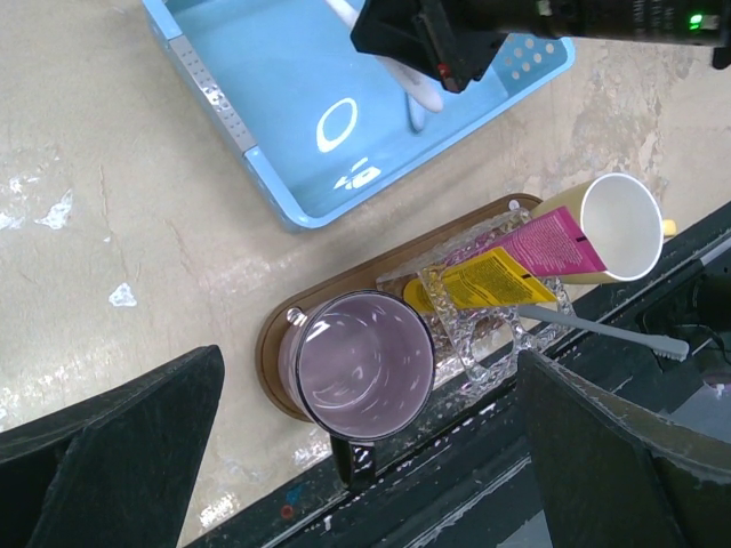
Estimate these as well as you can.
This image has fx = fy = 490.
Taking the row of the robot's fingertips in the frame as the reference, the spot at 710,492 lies below it.
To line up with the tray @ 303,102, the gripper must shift left.
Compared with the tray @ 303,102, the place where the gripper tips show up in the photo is lower.
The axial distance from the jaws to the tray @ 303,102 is 0.302 metres.
